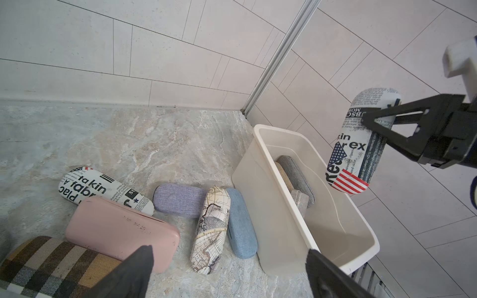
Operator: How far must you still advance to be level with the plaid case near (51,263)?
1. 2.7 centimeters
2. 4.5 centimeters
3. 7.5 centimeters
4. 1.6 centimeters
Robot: 3
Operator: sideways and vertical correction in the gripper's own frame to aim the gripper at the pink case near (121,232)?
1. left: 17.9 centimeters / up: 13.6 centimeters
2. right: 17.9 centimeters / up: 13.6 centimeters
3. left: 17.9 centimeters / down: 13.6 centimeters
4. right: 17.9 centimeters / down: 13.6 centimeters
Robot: 3
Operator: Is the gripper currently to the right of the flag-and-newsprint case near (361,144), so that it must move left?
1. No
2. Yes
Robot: 1
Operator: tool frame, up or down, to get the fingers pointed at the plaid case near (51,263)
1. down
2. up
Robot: 1
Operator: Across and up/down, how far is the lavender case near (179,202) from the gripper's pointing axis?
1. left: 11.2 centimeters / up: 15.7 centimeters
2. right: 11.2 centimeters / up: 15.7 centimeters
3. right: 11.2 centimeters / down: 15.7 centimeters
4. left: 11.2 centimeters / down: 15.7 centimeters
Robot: 4
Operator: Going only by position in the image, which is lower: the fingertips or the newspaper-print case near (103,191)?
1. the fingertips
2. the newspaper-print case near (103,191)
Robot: 1
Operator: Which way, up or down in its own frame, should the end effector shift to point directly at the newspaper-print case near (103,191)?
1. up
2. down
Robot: 2
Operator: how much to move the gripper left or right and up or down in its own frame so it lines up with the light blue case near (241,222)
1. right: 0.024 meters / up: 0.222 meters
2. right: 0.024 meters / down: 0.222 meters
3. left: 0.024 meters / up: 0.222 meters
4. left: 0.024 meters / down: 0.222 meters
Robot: 2
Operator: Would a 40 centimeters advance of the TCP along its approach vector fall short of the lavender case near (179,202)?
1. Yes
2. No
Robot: 2
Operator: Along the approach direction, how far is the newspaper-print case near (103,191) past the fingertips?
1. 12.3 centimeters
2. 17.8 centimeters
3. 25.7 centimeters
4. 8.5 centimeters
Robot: 2
